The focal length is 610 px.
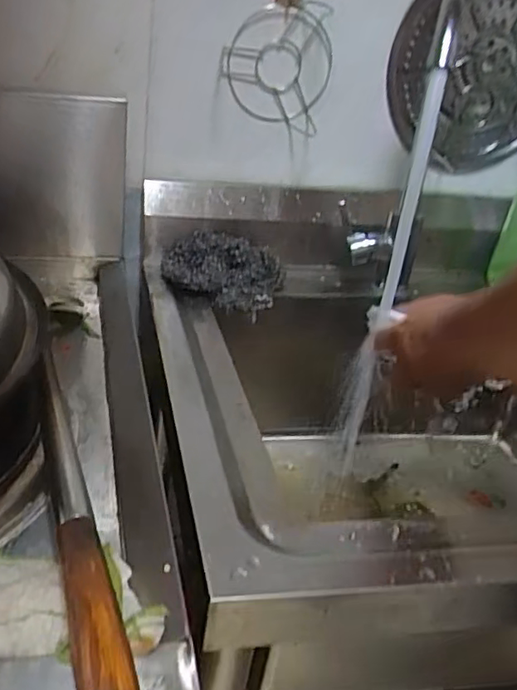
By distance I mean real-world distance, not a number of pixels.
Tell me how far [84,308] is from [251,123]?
0.34 meters

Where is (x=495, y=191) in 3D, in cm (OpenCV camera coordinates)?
(34.4, -22.4, 94.1)

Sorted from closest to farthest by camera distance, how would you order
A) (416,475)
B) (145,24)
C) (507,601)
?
1. (507,601)
2. (145,24)
3. (416,475)

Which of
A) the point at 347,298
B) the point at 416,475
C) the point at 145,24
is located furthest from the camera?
the point at 416,475

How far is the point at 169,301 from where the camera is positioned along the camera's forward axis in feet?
2.36

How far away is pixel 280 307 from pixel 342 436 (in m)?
0.22

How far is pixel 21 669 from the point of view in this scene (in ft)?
0.97

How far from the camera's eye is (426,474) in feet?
3.04

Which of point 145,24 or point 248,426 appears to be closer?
point 248,426

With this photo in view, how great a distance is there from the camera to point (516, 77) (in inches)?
33.43

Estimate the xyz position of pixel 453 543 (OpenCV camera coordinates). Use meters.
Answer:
(0.133, 0.138, 0.433)

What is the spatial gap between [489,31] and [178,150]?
41.7 centimetres

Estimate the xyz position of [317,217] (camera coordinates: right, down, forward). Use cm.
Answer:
(7.8, -17.4, 85.0)

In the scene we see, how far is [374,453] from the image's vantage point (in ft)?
3.11

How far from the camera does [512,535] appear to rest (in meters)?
0.45

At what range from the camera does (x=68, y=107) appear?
664 mm

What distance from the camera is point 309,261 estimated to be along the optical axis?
0.88 meters

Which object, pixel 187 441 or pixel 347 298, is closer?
pixel 187 441

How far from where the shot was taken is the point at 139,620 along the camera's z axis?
312 millimetres

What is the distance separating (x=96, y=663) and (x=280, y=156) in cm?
70.9

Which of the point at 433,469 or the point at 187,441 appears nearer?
the point at 187,441

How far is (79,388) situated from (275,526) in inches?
10.04

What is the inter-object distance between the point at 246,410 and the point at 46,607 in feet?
0.85
